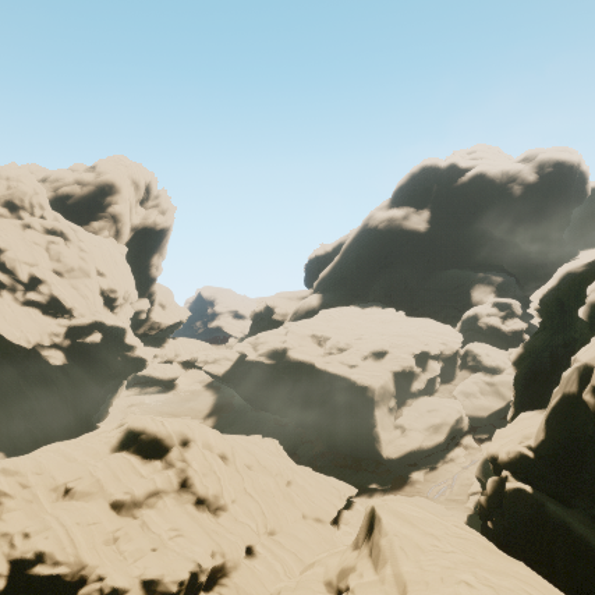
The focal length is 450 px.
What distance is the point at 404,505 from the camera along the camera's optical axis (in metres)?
13.8

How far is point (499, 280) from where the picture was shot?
7219 centimetres

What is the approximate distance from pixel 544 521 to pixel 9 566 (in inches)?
830

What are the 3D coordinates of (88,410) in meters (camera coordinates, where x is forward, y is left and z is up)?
(54.03, 26.12, -14.32)

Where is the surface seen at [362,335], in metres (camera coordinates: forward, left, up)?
(59.06, -8.67, -5.31)

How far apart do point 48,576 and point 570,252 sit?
88867 millimetres

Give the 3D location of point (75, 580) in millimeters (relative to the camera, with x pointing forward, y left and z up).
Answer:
(16647, 8914, -11416)

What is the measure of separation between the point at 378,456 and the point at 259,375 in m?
20.8

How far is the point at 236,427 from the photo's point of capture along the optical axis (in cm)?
6750

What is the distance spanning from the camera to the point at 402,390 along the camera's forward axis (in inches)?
1980

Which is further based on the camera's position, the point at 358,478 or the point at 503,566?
the point at 358,478

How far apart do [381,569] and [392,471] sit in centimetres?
3452

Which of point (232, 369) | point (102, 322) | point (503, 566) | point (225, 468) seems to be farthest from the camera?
point (232, 369)

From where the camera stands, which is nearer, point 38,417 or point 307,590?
point 307,590

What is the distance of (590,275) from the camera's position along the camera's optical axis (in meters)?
28.4

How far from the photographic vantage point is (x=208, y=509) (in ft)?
72.5

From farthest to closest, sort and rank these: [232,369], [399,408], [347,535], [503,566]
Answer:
[232,369], [399,408], [347,535], [503,566]

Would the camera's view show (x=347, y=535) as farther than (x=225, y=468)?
Yes

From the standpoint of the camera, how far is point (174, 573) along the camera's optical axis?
17.5 meters

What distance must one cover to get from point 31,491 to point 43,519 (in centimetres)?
159

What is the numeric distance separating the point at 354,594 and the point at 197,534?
11.5 m

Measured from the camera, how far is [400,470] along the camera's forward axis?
4303 cm

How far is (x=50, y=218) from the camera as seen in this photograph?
66.1 meters
